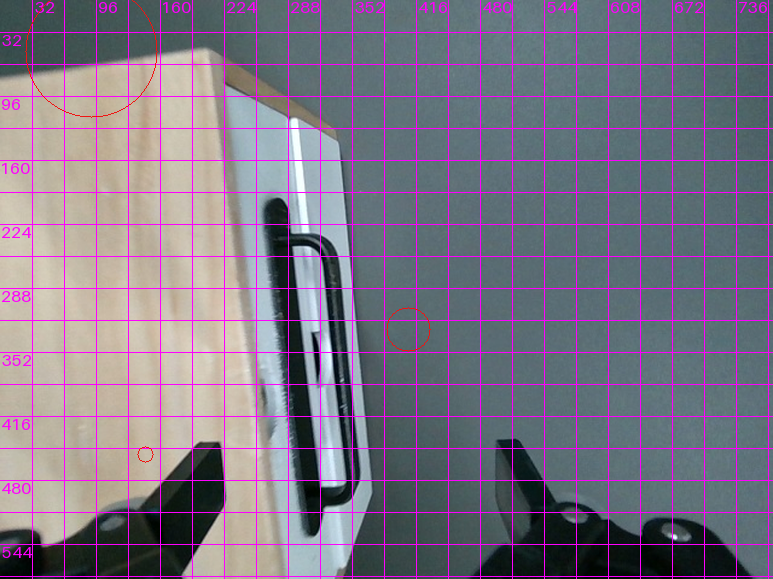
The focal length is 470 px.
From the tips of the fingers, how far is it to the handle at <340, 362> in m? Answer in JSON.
{"estimate_m": 0.118}
